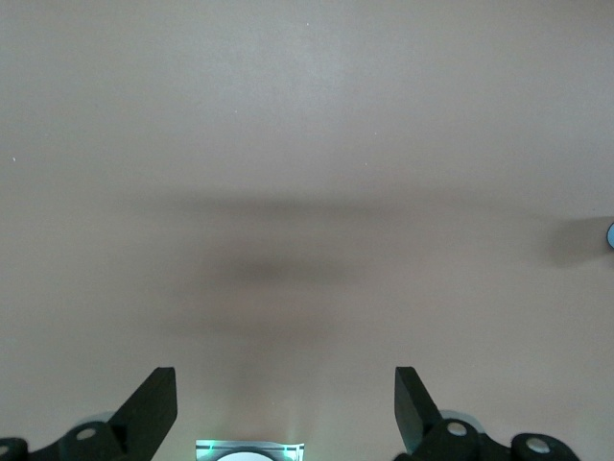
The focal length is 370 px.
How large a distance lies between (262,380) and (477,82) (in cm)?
56.4

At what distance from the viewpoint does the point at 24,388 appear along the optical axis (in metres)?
0.613

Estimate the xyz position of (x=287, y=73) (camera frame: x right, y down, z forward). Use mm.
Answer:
(-30, -211, 486)

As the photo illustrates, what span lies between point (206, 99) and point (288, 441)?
595 millimetres

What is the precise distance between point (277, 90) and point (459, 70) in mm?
244

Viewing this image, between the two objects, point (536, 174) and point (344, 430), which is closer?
point (536, 174)

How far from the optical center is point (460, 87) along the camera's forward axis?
502mm

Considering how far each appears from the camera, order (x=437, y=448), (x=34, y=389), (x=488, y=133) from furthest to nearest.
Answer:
(x=34, y=389)
(x=488, y=133)
(x=437, y=448)

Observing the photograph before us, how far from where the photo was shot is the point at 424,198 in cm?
54.8

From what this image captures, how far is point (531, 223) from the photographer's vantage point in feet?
1.865

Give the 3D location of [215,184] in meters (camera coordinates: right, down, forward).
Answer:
(-0.134, -0.070, 0.527)

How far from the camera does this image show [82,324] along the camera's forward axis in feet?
1.907

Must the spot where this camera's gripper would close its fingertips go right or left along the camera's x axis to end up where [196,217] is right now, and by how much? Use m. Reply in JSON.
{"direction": "left", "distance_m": 0.155}

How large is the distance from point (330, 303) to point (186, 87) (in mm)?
374

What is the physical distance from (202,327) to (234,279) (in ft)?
0.321

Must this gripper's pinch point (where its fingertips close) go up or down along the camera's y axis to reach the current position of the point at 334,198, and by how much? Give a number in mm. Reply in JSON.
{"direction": "up", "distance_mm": 115}

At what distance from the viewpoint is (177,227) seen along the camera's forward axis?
543 millimetres

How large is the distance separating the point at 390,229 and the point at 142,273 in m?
0.381

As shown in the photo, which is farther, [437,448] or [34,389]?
[34,389]

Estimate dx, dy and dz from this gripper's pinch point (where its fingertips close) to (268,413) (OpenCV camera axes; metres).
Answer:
(-0.064, 0.253, 0.489)

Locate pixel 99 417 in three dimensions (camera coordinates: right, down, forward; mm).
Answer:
(-365, 316, 637)

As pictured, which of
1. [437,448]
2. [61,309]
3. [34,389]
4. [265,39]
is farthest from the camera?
[34,389]

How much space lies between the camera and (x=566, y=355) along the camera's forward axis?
0.639m

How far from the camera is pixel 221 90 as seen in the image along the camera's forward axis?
48.8 cm

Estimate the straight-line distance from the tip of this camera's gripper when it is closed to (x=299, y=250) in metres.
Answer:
0.400

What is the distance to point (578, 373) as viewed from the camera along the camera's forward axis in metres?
0.653

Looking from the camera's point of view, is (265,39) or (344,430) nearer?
(265,39)
